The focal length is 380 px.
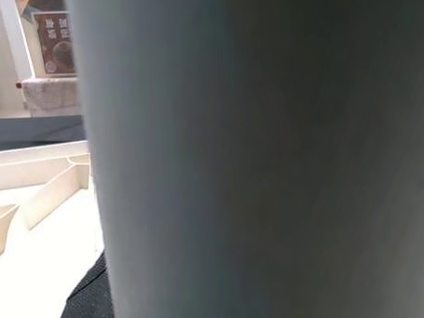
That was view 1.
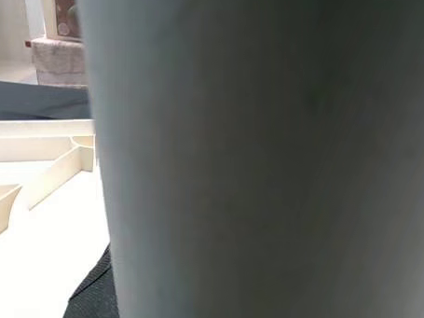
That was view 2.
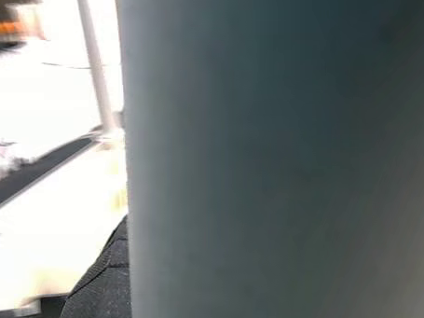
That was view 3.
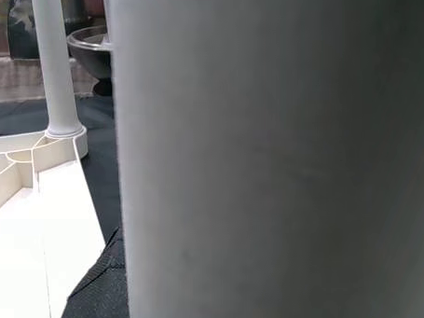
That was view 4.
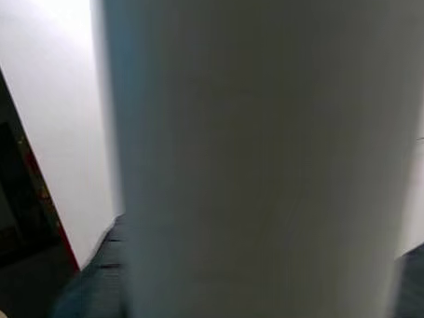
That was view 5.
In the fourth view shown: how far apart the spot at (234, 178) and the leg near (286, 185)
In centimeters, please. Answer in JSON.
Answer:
{"estimate_cm": 0.6}
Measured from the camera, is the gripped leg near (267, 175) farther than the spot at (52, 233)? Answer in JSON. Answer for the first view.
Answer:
{"estimate": false}
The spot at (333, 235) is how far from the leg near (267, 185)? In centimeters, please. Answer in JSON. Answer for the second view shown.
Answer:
{"estimate_cm": 1.1}
